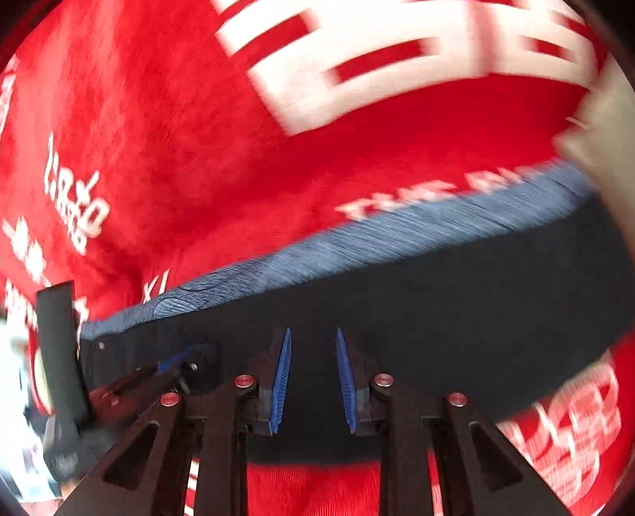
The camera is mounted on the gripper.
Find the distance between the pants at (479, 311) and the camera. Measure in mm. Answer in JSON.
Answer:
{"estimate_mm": 121}
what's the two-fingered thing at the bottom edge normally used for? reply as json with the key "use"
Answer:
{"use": "gripping and picking up objects"}
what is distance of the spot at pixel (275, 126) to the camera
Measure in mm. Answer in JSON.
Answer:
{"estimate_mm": 188}
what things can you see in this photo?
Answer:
there's a red fabric with white printed characters, a black cloth item with a grey-blue band, a gripper with two blue-edged fingers, and a dark device on the left.
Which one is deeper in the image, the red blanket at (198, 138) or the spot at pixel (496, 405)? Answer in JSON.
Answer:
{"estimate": "red blanket at (198, 138)"}
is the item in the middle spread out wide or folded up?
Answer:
it's folded up into a long, flat strip.
